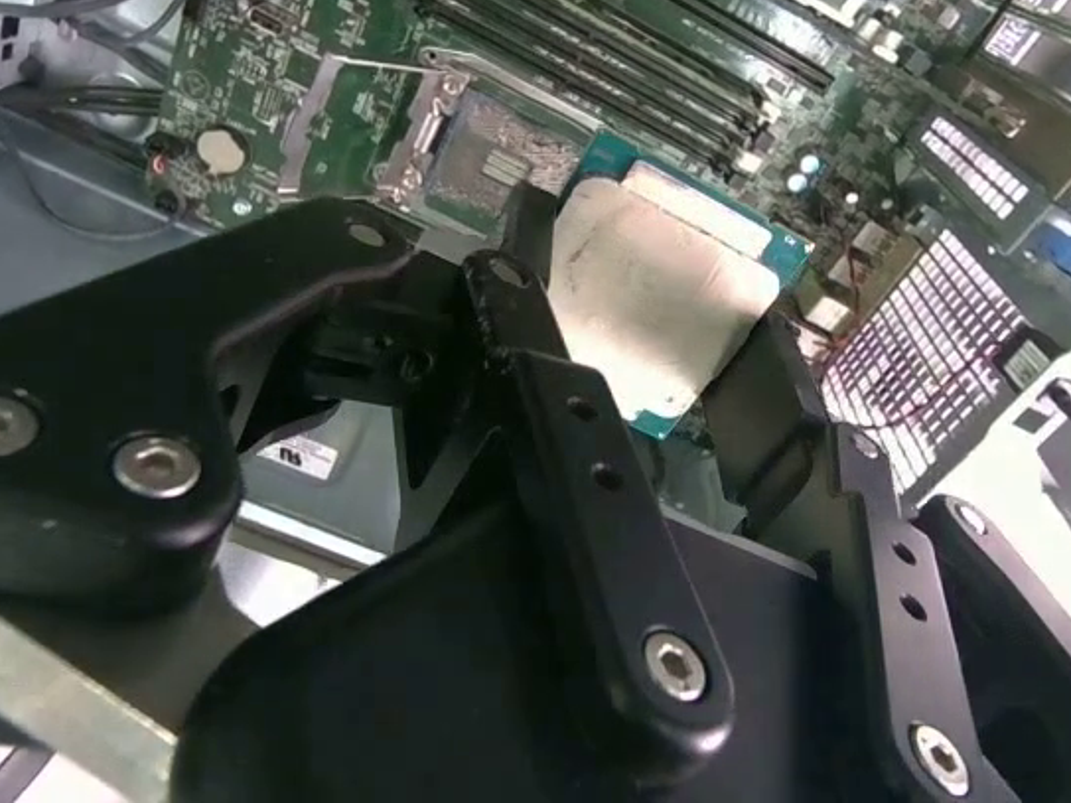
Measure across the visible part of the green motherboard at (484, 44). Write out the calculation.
Actual size ≈ 32.3 cm
Edge pixels: (180, 44), (975, 44)
Size in pixels = 975 - 180 = 795 px
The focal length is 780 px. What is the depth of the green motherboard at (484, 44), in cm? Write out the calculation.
Depth = focal length × actual size / size in pixels = 780 × 32.3 / 795 = 31.7 cm
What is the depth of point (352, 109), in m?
0.332
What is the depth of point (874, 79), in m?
0.319
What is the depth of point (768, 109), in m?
0.308
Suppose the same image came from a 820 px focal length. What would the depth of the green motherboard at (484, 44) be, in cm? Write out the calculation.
Depth = focal length × actual size / size in pixels = 820 × 32.3 / 795 = 33.3 cm
